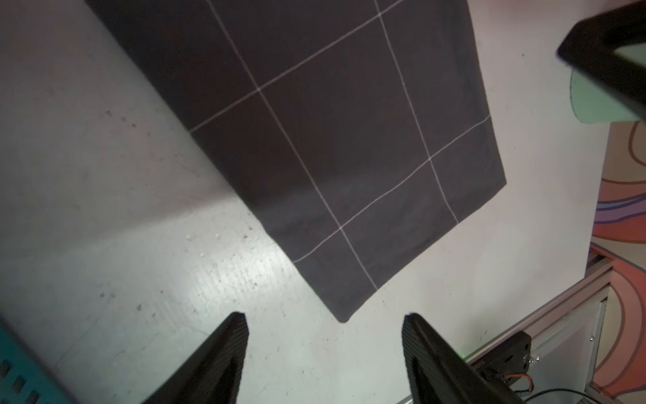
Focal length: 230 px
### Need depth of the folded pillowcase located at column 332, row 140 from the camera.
6.1 in, roughly.

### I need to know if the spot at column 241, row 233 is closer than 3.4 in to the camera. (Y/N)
N

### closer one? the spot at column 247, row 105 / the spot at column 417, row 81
The nearer one is the spot at column 247, row 105.

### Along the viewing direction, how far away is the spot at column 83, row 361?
5.4 in from the camera.

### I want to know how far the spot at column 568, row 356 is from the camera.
Its depth is about 14.8 in.

